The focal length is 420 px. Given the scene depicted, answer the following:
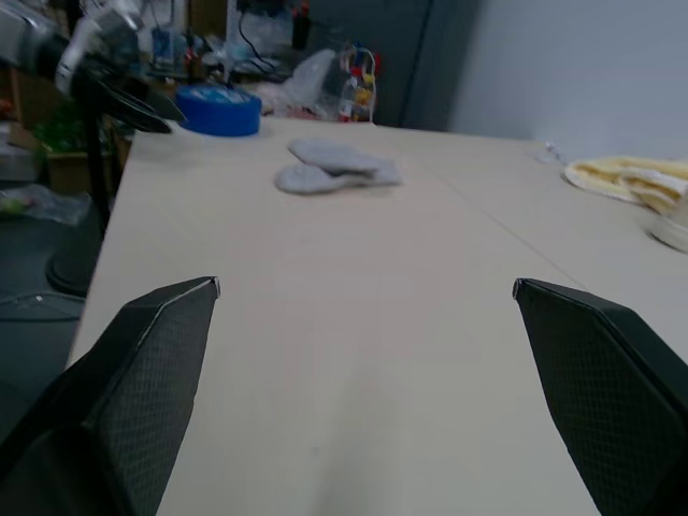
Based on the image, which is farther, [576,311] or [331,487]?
[331,487]

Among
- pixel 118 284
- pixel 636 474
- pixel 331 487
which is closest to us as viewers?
pixel 636 474

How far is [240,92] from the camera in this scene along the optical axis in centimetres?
61.9

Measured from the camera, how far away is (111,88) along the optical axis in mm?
424

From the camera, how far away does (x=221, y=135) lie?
578mm

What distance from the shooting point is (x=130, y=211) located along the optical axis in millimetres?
361

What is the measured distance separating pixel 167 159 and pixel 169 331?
45.1 cm

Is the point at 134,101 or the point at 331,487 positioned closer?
the point at 331,487

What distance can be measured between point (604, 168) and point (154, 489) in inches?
30.48

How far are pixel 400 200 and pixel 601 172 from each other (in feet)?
1.354

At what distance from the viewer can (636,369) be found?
6.1 cm

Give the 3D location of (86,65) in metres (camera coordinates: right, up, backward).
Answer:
(-0.256, 0.187, -0.414)

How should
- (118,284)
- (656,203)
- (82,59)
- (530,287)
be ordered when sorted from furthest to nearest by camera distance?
(656,203), (82,59), (118,284), (530,287)

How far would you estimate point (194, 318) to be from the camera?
0.087 m

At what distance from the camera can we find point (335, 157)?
1.732 feet

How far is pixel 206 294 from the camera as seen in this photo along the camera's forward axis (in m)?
0.095

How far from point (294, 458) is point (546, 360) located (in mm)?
132

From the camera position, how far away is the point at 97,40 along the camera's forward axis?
1.392ft

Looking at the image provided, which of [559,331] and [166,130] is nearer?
[559,331]

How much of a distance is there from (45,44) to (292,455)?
449 millimetres

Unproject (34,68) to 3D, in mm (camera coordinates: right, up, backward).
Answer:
(-302, 181, -407)

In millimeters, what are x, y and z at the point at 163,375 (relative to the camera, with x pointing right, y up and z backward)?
(-30, -20, -70)

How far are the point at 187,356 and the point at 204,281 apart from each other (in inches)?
0.77
